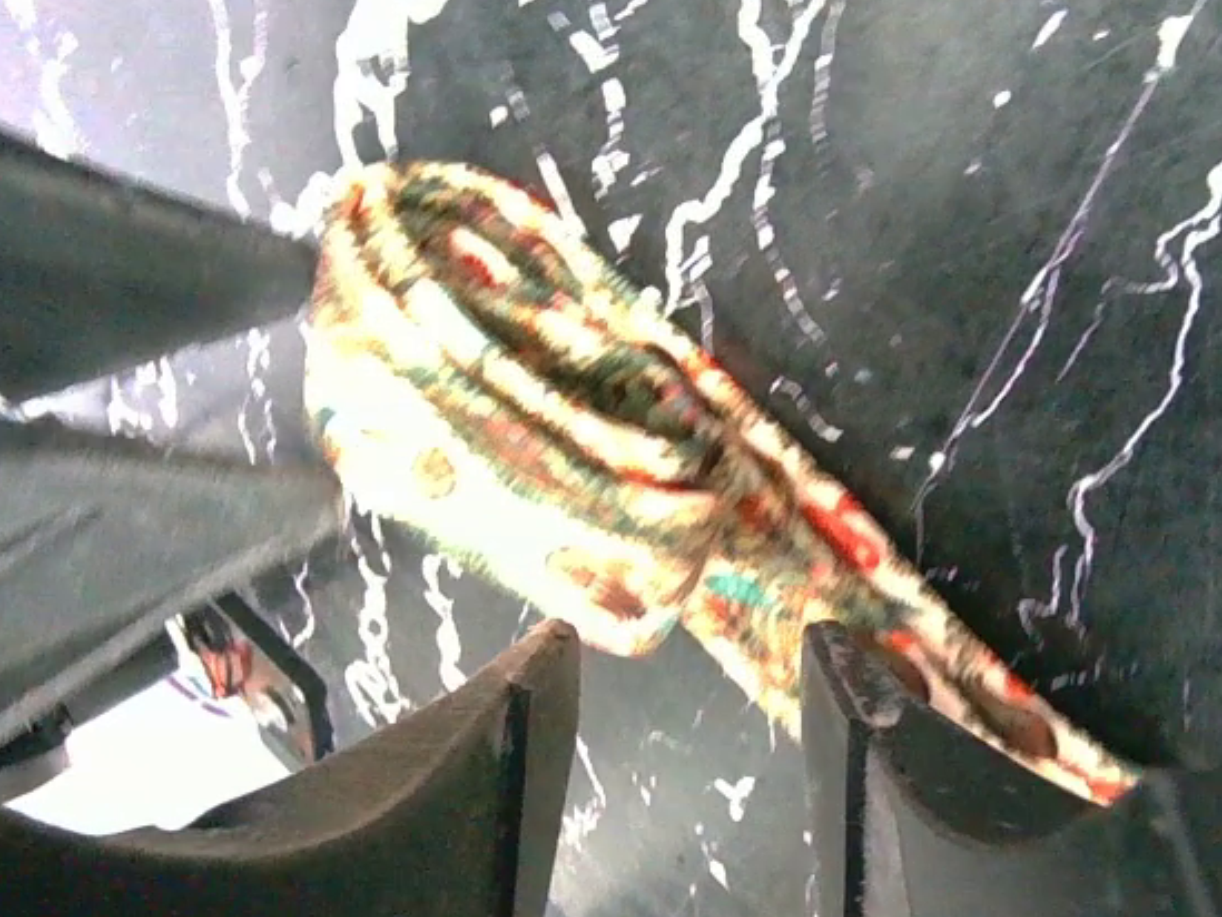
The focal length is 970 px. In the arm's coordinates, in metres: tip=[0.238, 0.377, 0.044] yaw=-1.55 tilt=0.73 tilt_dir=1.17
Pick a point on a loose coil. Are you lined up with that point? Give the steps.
Loose coil: pixel (504, 410)
Where the gripper would land if lowered vertically: (747, 592)
Error right in the image ≈ -0.026 m
Error up in the image ≈ 0.035 m
Image right, in the arm's axes = (cos(yaw), sin(yaw)) = (cos(-1.55), sin(-1.55)) = (0.021, -1.000)
Image up, in the arm's axes = (-sin(yaw), cos(yaw)) = (1.000, 0.021)
Move = error right × image right + error up × image up = -0.026 × (0.021, -1.000) + 0.035 × (1.000, 0.021) = (0.034, 0.027) m
Target = tip + move = (0.238, 0.377) + (0.034, 0.027) = (0.272, 0.404) m
Length of the move = √(0.034² + 0.027²) = 0.043 m
Lined up (within 0.02 m)? 0.043 ≥ 0.02, so no
